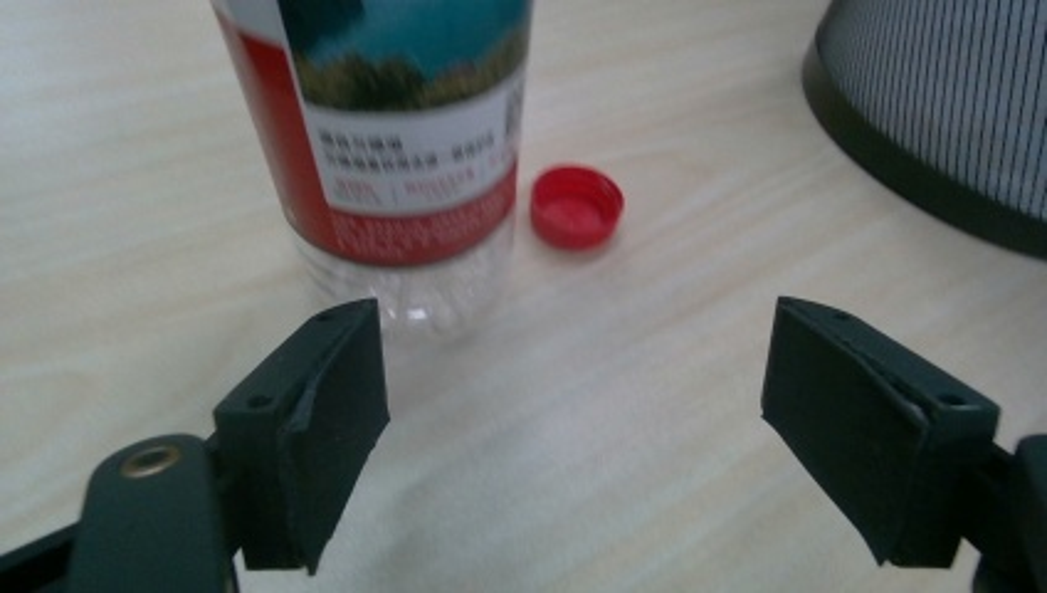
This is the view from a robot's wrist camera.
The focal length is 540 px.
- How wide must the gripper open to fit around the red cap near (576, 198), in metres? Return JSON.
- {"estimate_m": 0.032}
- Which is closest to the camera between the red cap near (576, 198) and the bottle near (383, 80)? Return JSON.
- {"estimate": "bottle"}
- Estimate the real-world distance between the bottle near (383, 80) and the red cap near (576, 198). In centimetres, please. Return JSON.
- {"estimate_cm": 11.7}
